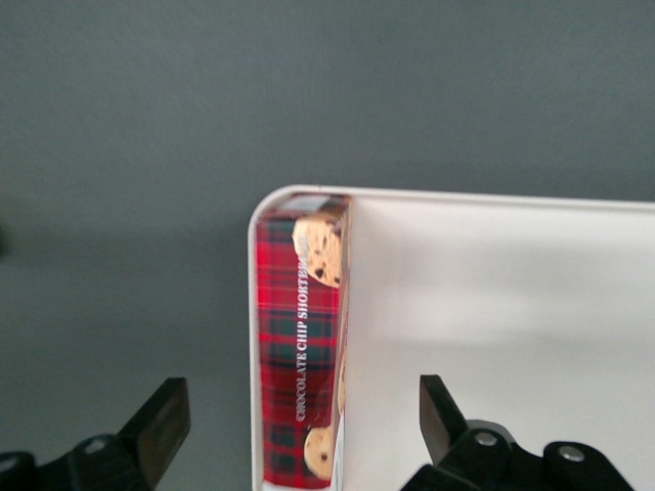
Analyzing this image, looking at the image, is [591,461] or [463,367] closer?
[591,461]

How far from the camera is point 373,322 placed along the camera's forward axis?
24.9 centimetres

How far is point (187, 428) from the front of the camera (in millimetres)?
148

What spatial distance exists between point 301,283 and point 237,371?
0.138 m

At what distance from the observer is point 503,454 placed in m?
0.096

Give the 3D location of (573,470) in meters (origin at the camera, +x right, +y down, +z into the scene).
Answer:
(0.055, 0.049, 0.089)

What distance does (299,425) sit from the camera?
0.593 ft

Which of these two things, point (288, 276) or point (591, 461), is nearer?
point (591, 461)

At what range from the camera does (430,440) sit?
5.14 inches

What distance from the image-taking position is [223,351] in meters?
0.270

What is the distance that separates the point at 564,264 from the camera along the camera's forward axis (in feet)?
0.770

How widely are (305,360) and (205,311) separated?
0.115m

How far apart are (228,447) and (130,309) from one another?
124 millimetres

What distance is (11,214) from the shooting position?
0.837ft

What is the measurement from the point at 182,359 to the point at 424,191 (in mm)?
196

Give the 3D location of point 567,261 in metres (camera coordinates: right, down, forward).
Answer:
(0.141, 0.006, 0.234)

